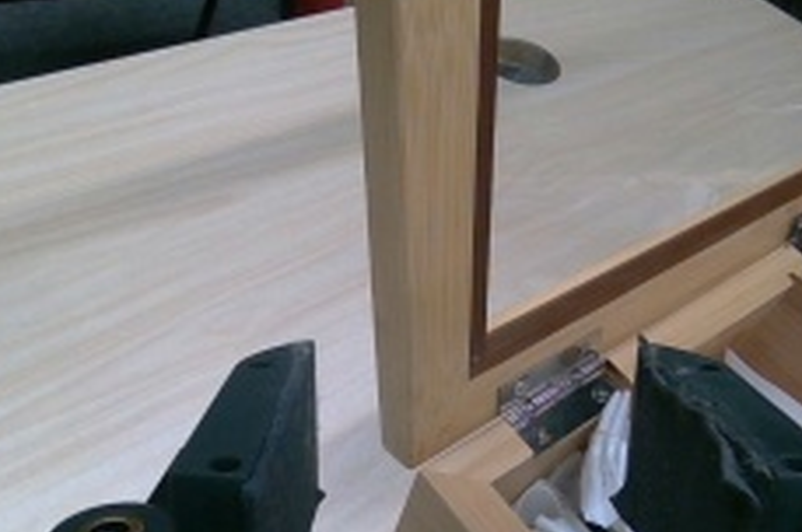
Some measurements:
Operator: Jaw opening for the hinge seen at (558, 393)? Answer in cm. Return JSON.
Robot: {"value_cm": 1.8}
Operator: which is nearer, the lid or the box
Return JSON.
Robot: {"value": "lid"}
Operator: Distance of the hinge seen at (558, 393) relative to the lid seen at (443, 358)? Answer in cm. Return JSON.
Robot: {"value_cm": 4.6}
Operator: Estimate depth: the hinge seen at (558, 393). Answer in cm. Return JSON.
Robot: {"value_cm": 19.9}
